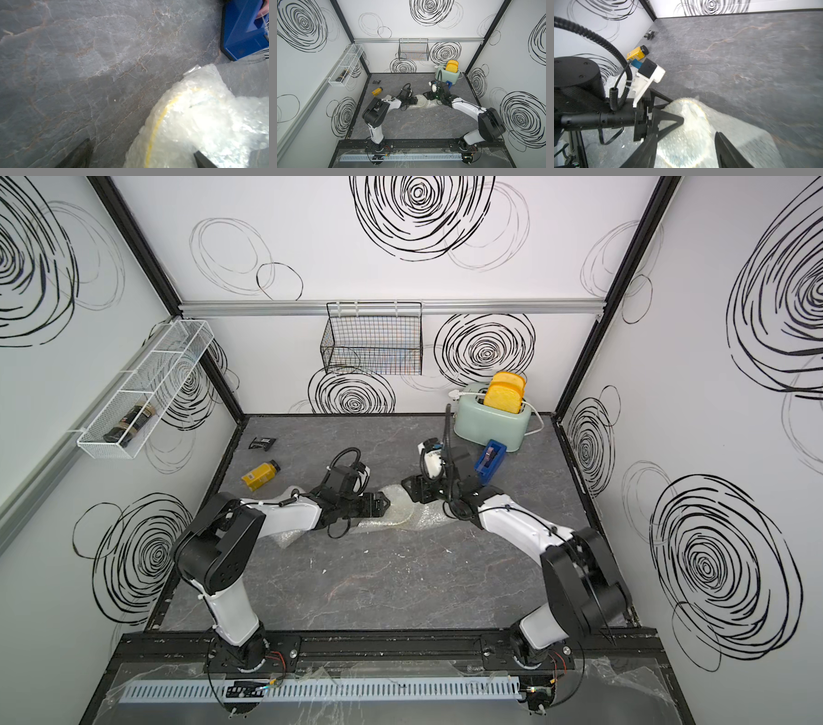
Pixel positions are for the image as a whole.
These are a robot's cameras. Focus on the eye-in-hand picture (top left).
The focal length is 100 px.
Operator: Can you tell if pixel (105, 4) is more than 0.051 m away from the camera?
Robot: yes
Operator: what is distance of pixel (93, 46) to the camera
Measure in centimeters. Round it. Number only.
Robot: 11
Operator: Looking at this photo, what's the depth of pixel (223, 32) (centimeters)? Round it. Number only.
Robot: 24
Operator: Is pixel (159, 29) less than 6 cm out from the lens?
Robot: no
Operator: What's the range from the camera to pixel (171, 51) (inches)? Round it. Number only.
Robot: 6
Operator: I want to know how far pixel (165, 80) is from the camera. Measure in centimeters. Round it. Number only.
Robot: 15
